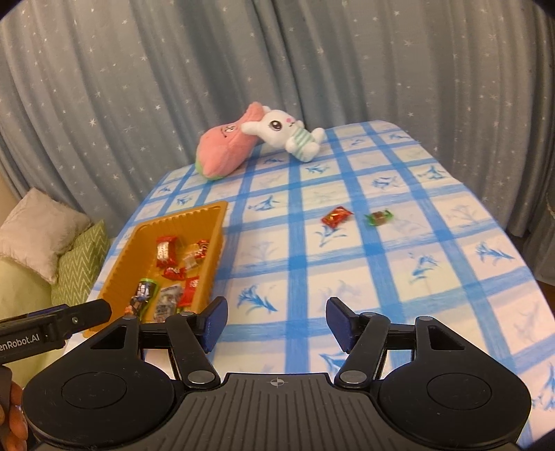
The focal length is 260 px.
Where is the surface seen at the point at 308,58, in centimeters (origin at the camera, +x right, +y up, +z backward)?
(9.8, 56.2, -65.5)

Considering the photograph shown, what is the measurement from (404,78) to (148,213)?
0.921m

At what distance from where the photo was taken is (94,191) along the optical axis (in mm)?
1013

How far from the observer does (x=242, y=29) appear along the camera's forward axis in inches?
22.04

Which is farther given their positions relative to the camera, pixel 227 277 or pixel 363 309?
pixel 227 277

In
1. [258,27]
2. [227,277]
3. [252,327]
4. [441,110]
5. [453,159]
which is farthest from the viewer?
[453,159]

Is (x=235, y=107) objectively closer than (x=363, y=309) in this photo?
No

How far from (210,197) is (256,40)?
489 mm

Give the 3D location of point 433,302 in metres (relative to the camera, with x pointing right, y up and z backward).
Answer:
(0.191, -0.076, -0.270)

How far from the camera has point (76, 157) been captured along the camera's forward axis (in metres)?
0.889

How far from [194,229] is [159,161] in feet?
1.984

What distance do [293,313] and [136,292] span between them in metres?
0.288

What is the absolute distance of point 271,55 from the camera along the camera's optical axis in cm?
64.5

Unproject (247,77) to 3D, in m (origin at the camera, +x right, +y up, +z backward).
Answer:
(-0.088, 0.488, -0.670)

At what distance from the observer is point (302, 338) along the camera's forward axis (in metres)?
0.293

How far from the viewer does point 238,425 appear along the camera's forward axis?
42 millimetres

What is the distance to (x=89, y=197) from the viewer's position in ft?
3.331

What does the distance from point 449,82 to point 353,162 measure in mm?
633

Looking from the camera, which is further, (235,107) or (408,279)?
(235,107)

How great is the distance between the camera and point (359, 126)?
73.5cm

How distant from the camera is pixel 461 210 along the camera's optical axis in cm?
36.1

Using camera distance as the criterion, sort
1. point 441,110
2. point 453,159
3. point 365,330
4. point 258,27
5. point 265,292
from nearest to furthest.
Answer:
point 365,330, point 265,292, point 258,27, point 441,110, point 453,159

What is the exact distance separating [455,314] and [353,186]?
31.8cm
